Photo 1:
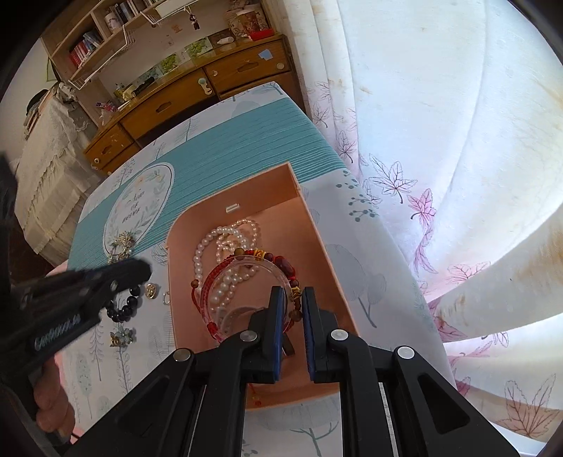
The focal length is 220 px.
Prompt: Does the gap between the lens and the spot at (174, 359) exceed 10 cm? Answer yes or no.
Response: No

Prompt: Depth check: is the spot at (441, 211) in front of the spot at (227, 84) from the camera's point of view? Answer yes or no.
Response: Yes

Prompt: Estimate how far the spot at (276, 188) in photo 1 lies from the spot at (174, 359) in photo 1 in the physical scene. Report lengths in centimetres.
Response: About 17.3 cm

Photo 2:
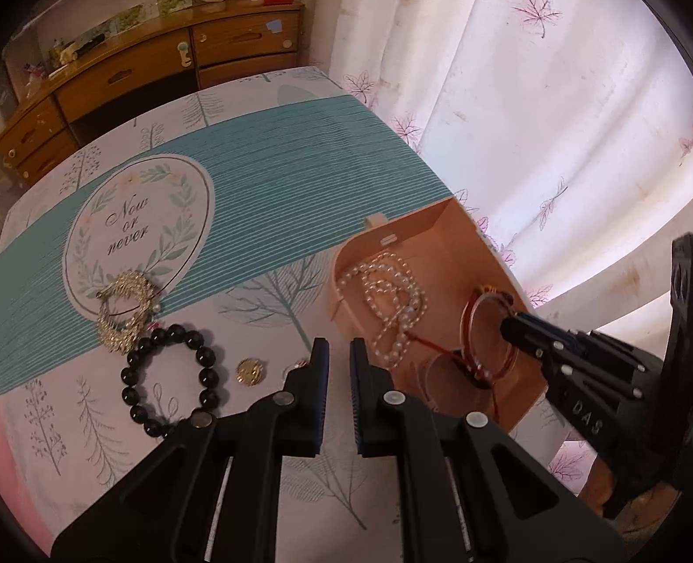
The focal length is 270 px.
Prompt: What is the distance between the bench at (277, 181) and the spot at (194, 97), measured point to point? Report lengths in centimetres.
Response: About 25.8 cm

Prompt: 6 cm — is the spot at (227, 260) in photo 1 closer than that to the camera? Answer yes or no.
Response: No

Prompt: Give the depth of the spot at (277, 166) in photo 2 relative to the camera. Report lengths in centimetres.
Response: About 25.9 cm

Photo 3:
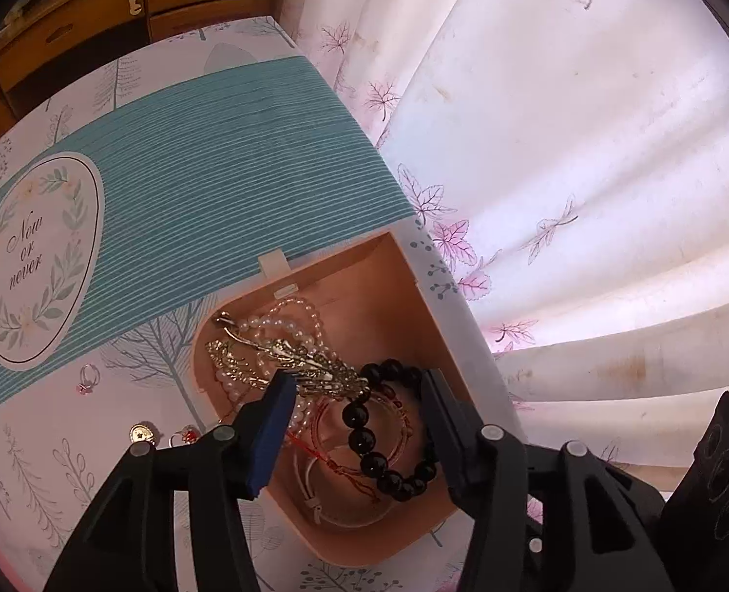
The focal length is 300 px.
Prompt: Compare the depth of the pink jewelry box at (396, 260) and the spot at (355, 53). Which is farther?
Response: The spot at (355, 53)

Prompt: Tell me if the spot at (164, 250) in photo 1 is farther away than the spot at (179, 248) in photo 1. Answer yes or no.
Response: Yes

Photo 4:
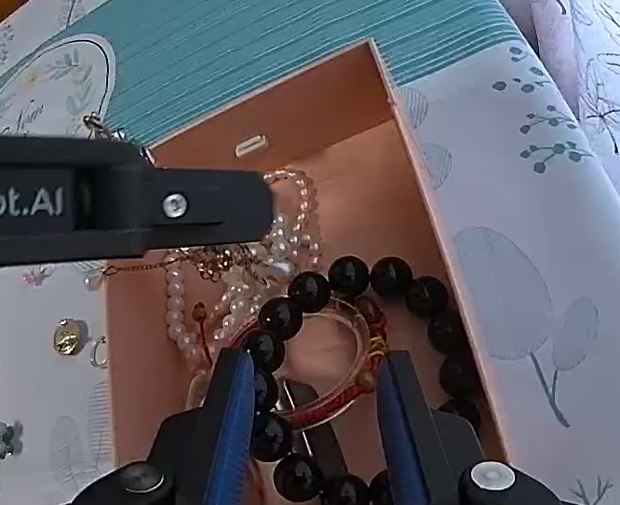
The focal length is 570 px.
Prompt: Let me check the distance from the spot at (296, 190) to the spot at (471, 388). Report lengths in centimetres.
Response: About 11.8 cm

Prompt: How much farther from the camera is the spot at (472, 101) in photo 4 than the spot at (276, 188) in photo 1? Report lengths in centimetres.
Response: 3.3 cm

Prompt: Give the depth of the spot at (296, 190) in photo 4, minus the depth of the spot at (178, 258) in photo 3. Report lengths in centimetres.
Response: 7.3 cm

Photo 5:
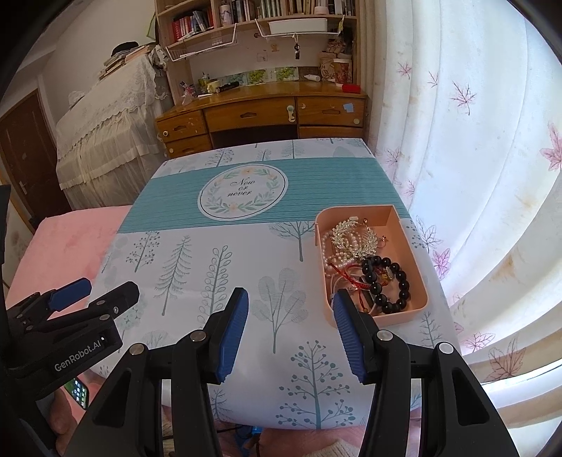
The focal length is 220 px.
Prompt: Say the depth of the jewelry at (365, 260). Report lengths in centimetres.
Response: About 27.5 cm

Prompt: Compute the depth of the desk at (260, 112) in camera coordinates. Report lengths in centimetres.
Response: About 99.9 cm

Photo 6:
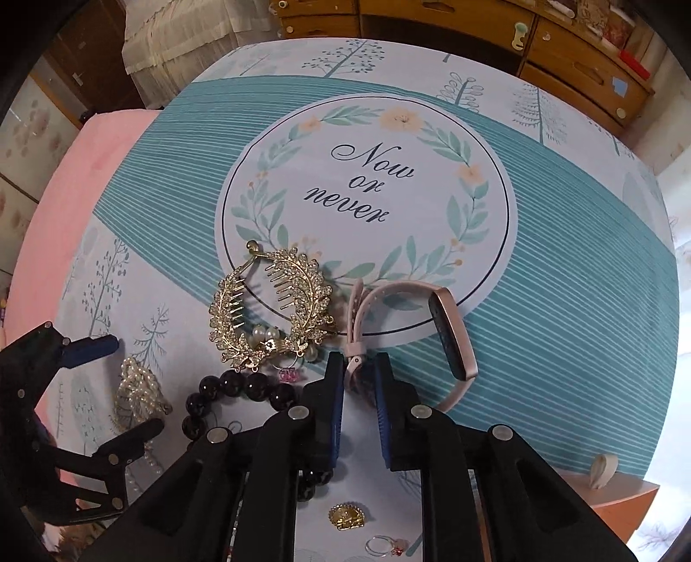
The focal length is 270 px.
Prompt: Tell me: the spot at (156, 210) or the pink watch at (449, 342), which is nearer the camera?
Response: The pink watch at (449, 342)

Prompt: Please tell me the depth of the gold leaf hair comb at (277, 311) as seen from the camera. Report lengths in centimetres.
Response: About 14.2 cm

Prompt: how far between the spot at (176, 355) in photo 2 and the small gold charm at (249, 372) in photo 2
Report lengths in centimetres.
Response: About 6.2 cm

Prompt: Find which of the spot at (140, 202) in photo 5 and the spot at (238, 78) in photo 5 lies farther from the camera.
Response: The spot at (238, 78) in photo 5

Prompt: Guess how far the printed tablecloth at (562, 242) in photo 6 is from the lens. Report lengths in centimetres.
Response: About 13.6 cm

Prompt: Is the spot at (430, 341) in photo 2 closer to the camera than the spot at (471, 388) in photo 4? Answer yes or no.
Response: No

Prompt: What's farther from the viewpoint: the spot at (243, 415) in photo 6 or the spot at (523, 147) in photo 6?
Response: The spot at (523, 147) in photo 6

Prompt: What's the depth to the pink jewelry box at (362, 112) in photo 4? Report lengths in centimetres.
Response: About 24.1 cm

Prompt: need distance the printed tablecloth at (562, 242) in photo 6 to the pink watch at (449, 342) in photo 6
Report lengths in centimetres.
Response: About 11.5 cm

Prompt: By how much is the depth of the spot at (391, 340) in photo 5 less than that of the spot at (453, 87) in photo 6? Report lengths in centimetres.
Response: 10.9 cm

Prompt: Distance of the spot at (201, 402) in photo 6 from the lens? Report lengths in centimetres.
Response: About 12.3 cm

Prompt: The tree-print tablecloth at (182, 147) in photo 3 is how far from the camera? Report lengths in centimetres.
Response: About 19.4 cm

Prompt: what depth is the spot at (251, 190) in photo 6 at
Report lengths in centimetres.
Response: About 16.4 cm

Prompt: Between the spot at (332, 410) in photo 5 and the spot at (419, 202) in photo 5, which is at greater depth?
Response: The spot at (419, 202) in photo 5

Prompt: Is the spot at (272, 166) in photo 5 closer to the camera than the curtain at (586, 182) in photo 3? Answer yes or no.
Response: No

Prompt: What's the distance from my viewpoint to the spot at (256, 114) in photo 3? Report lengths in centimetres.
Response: About 22.1 cm

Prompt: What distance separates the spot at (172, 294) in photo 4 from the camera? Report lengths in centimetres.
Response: About 25.0 cm

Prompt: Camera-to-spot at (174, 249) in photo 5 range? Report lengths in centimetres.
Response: About 37.1 cm

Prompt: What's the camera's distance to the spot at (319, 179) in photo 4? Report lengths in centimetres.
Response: About 25.1 cm

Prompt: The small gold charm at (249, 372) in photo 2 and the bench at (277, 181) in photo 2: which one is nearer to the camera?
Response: The small gold charm

